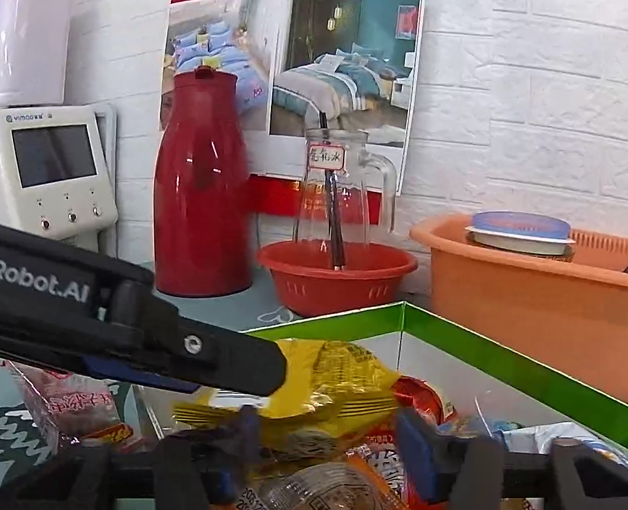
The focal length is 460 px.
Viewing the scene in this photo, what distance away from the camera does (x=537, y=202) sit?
1.722 ft

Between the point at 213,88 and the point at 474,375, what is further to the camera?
the point at 213,88

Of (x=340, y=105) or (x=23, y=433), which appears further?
(x=340, y=105)

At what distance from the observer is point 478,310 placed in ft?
1.107

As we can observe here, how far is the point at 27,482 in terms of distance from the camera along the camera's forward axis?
6.4 cm

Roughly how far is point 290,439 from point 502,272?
0.219 metres

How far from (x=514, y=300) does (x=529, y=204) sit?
0.266 m

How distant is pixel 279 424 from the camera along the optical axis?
16.0cm

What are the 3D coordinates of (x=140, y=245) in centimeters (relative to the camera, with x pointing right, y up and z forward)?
(-30.4, 2.2, 76.5)

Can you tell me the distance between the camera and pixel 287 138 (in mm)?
610

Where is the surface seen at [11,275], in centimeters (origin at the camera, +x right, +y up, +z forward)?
(-5.6, -0.2, 7.2)

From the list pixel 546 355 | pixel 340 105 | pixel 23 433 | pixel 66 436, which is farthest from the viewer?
pixel 340 105

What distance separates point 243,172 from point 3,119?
1.270 ft

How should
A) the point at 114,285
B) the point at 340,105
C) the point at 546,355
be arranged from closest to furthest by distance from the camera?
the point at 114,285 → the point at 546,355 → the point at 340,105

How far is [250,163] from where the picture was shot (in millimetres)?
639

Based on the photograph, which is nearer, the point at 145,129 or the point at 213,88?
the point at 213,88

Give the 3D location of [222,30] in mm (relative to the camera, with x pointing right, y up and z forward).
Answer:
(-136, 337, 616)

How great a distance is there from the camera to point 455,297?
1.154 feet

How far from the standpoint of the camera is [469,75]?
1.727 ft

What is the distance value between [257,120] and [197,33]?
0.606 feet

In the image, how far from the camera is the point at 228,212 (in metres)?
0.574

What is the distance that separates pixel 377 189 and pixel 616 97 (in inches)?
13.24

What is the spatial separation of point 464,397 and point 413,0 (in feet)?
1.561
